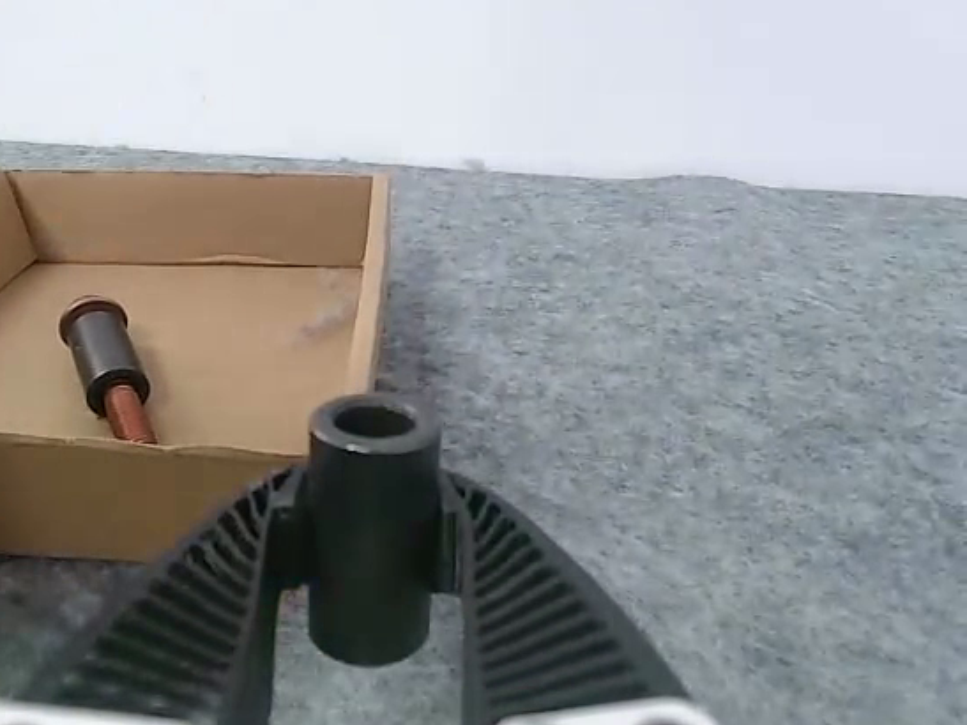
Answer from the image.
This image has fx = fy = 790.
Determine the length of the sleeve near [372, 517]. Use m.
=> 0.040 m
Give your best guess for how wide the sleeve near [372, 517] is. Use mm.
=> 20 mm
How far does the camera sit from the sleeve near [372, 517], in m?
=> 0.111 m
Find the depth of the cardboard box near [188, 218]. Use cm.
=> 30.6 cm
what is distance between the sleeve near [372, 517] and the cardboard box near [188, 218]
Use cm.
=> 22.2 cm
